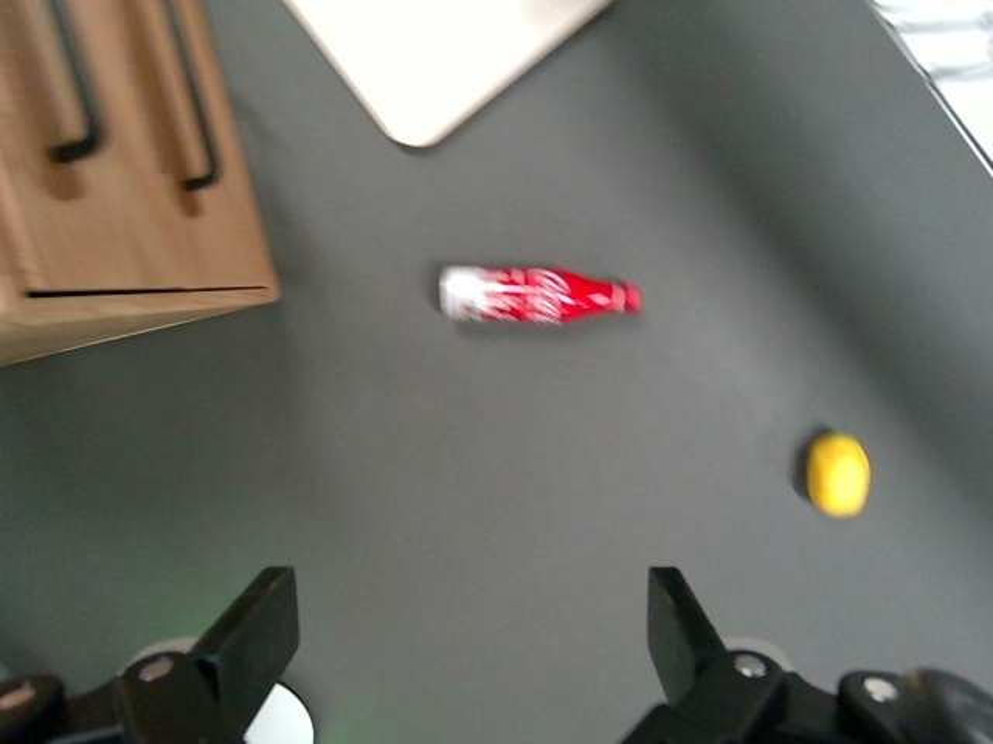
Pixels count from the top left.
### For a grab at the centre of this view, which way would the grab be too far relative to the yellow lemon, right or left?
Left

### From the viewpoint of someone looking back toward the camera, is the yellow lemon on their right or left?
Left

